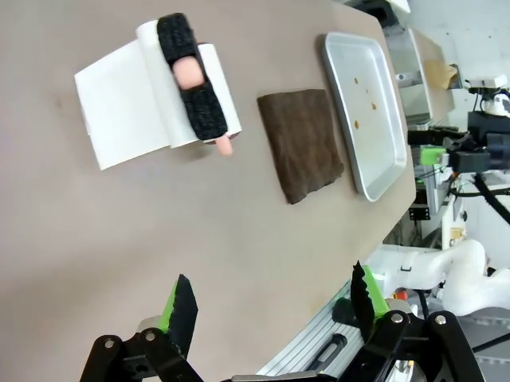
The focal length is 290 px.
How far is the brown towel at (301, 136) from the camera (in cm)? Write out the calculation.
Actual span: about 16.2 cm
Edge pixels: (290, 93), (316, 189)
Apparent span = sqrt((316 - 290)^2 + (189 - 93)^2) = 99 px
Distance from the camera = focal length * actual span / apparent span = 290 * 16.2 / 99 = 47.5 cm
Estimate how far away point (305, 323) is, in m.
0.48
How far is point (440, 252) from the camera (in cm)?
77.3
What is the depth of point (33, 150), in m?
0.20
